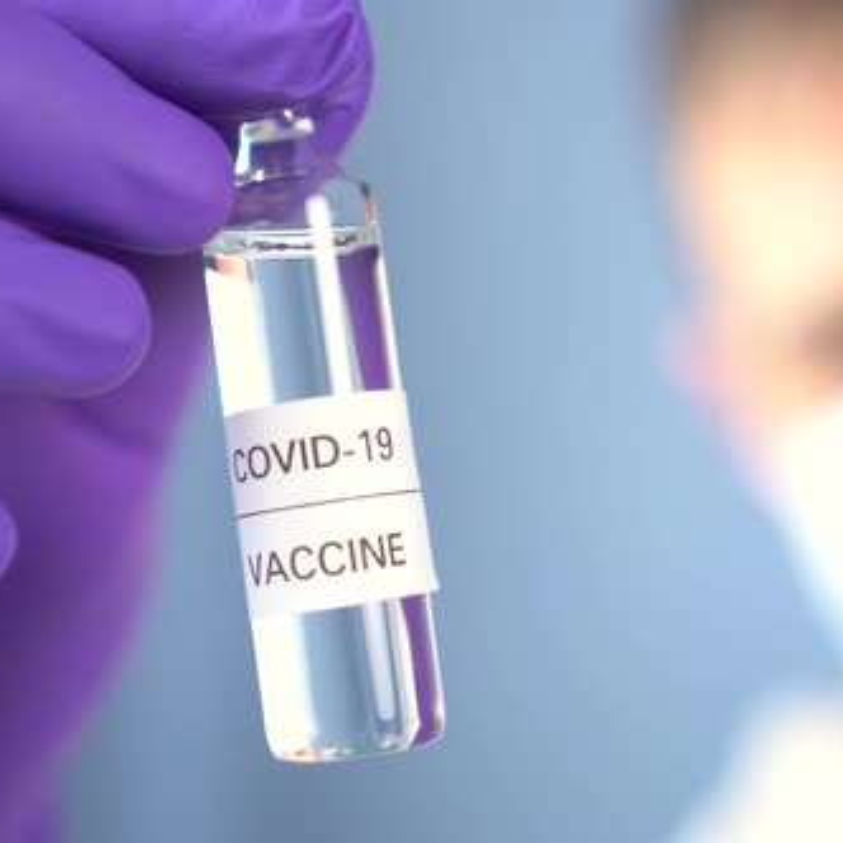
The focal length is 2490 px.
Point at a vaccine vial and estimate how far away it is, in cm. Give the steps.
Pixel: (321, 455)
Endpoints: (275, 115), (361, 755)
Size in the image = sqrt((361 - 275)^2 + (755 - 115)^2) = 646 px
Actual size ≈ 6.6 cm
Depth = focal length * actual size / size in the image = 2490 * 6.6 / 646 = 25.4 cm
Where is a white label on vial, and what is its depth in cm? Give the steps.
Pixel: (328, 504)
Endpoints: (308, 399), (349, 605)
Size in the image = sqrt((349 - 308)^2 + (605 - 399)^2) = 210 px
Actual size ≈ 2.1 cm
Depth = focal length * actual size / size in the image = 2490 * 2.1 / 210 = 24.9 cm
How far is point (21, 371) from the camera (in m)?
0.246
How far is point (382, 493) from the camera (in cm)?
24.8
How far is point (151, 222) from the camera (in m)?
0.255
